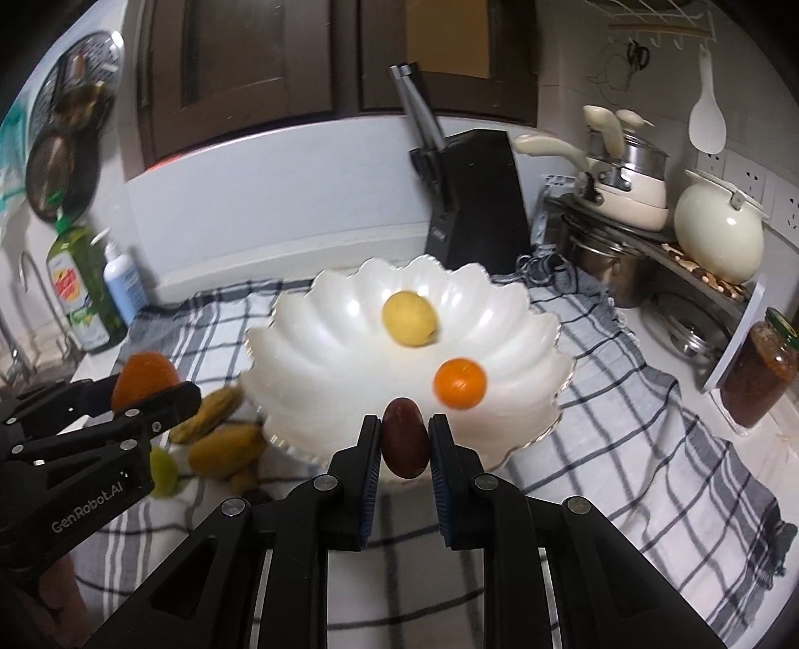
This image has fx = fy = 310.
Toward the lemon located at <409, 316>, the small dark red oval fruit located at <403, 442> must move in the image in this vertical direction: up.
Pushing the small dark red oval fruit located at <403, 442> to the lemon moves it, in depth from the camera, farther
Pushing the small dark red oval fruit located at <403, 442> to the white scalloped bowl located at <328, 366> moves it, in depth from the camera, farther
